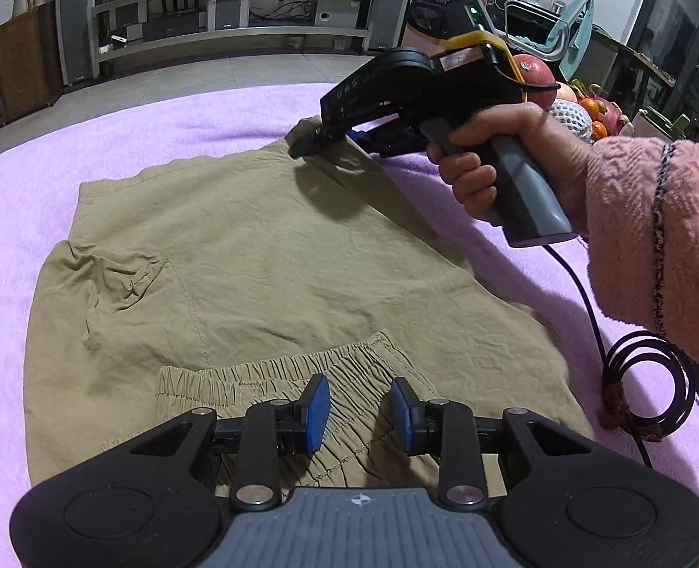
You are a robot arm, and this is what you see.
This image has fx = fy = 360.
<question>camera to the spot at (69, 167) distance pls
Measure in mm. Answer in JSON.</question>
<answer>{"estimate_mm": 275}</answer>
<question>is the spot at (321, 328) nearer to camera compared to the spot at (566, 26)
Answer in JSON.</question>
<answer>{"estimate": true}</answer>
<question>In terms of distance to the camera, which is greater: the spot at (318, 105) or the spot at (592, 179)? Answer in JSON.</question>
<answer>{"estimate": "spot at (318, 105)"}</answer>
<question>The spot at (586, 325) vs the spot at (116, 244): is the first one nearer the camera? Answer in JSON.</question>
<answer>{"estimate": false}</answer>
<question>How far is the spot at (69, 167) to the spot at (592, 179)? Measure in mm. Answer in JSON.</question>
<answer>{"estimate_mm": 445}</answer>
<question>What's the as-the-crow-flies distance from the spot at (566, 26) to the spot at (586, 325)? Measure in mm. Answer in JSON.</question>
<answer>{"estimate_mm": 1872}</answer>
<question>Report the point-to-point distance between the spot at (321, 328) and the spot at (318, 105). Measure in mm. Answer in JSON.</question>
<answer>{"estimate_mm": 325}</answer>
